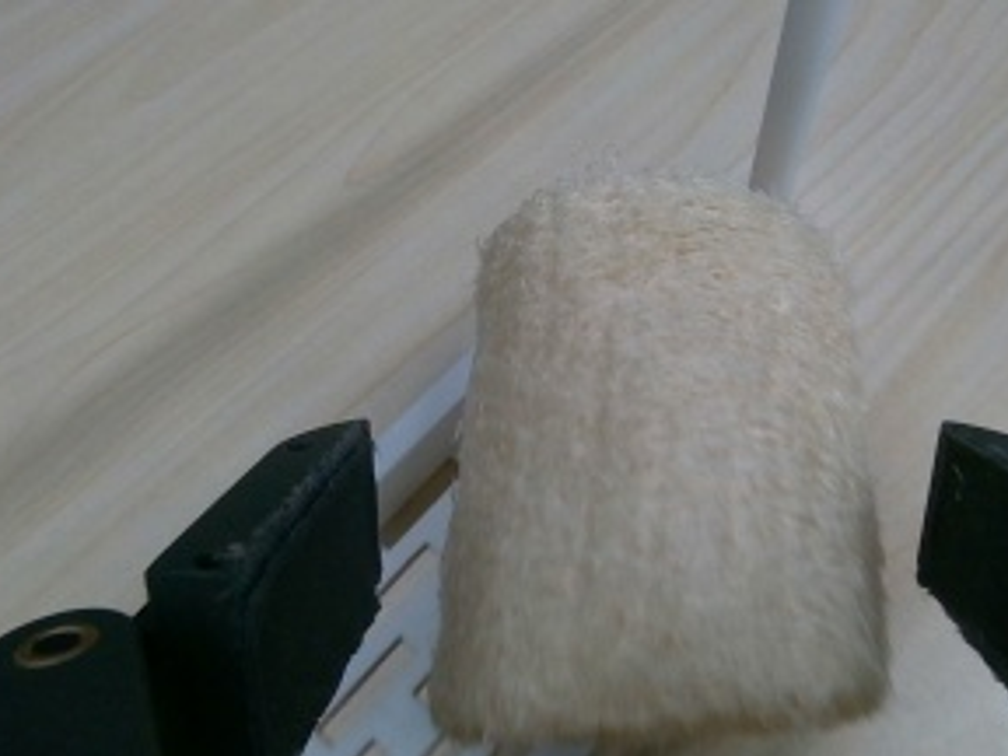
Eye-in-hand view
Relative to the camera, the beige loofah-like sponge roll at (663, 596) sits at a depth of 8 centimetres.
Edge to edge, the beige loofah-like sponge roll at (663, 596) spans 5 centimetres.
